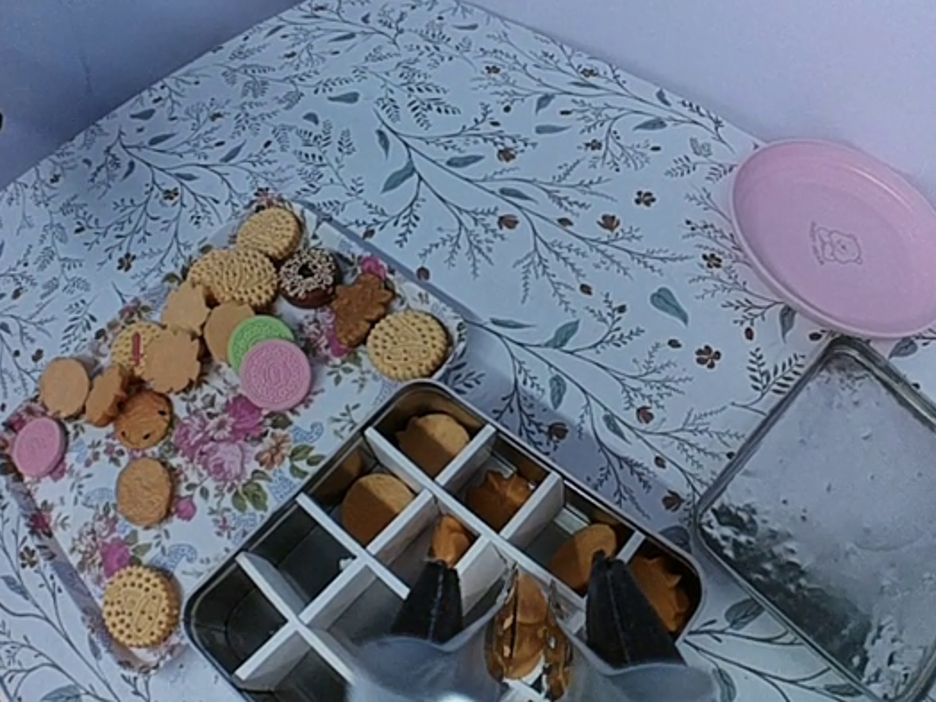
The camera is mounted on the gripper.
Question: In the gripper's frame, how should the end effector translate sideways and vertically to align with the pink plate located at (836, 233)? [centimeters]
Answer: right: 25.0 cm and down: 7.2 cm

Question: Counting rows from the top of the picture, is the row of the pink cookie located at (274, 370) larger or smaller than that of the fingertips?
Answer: smaller

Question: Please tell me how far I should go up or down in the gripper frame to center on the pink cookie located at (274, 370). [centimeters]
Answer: down: 11.2 cm

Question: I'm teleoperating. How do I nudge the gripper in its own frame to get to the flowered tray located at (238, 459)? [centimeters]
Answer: left: 16.5 cm, down: 15.0 cm and forward: 18.0 cm

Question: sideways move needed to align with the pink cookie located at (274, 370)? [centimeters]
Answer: left: 14.7 cm

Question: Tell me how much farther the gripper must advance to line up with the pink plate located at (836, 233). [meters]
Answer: 0.344 m

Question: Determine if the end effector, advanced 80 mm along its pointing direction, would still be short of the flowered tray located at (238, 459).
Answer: yes

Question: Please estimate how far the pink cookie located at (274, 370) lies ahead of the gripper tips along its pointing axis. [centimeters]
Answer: 22.1 cm

